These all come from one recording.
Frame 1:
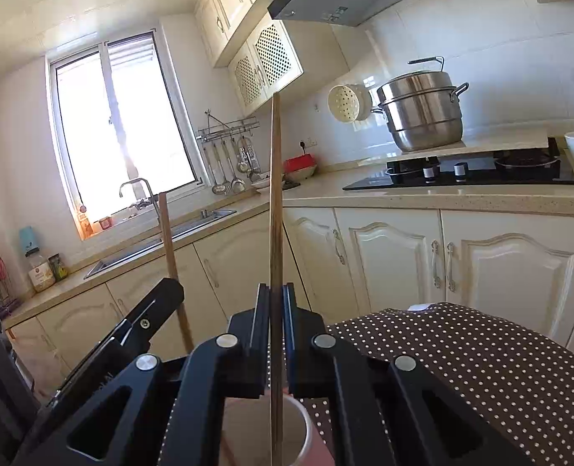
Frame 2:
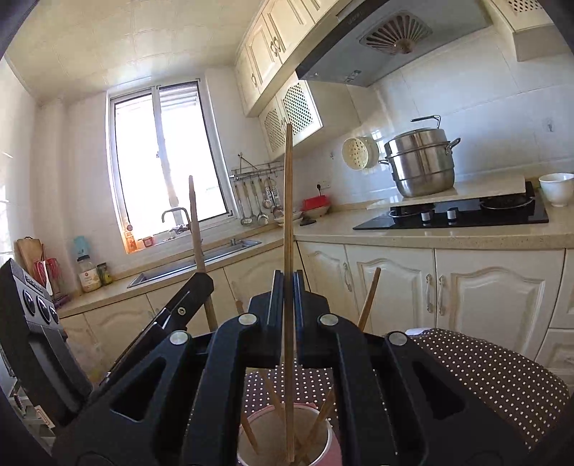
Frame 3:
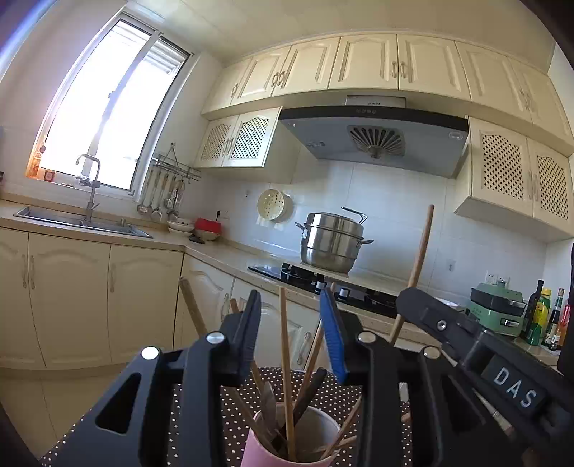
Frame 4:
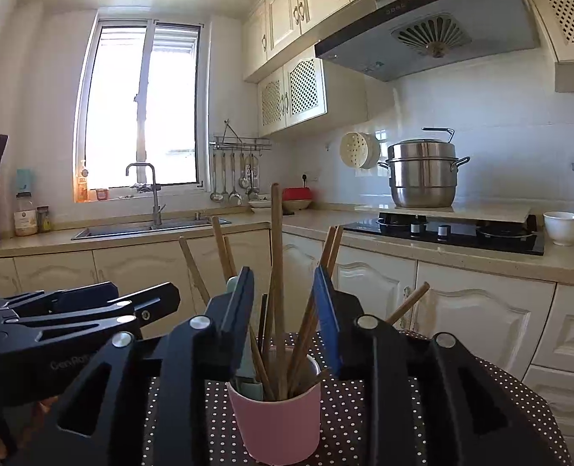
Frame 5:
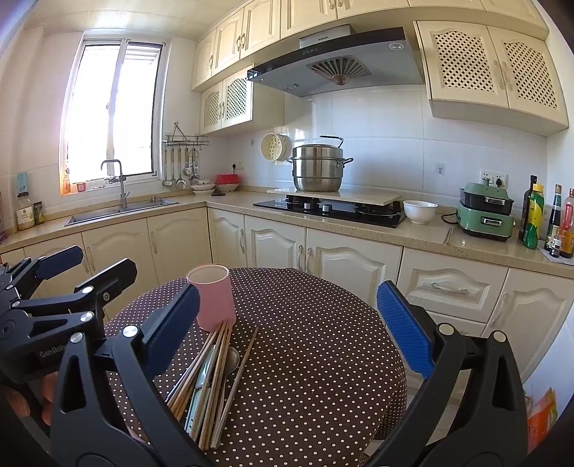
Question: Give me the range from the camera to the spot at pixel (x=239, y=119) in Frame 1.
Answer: 1.684 metres

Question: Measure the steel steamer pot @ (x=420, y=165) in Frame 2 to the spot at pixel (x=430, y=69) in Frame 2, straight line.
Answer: 0.597 metres

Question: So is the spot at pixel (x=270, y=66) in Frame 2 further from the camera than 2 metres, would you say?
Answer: no

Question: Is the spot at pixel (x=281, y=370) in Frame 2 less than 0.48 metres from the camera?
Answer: yes

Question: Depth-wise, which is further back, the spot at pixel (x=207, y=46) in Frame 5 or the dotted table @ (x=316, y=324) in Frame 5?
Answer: the spot at pixel (x=207, y=46) in Frame 5

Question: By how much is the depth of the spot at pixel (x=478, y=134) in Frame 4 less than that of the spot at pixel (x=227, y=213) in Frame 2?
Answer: 0.882 metres

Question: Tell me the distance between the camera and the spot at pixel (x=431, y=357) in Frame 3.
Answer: 0.061 metres

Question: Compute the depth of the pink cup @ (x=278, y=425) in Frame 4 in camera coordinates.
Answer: 0.170 metres

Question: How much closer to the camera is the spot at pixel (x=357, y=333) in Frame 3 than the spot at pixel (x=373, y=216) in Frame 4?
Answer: 1.201 metres

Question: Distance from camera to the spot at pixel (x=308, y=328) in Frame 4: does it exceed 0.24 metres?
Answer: no

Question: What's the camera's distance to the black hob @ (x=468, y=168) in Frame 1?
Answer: 0.537 metres

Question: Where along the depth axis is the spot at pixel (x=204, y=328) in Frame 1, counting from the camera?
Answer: 1.101 metres

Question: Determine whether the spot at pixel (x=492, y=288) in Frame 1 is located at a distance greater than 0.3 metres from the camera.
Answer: yes

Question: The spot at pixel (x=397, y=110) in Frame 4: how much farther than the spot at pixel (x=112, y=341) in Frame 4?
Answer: 1.148 metres

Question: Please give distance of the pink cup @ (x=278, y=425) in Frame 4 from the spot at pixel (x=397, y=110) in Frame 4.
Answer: 1.456 metres

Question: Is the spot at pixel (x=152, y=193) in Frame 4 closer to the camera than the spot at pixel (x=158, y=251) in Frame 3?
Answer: no

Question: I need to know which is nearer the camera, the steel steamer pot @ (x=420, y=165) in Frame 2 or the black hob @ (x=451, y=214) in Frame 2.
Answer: the black hob

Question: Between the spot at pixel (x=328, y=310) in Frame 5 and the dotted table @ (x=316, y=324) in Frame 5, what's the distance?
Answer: 0.052 metres

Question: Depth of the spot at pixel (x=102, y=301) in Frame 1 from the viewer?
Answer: 0.857 metres

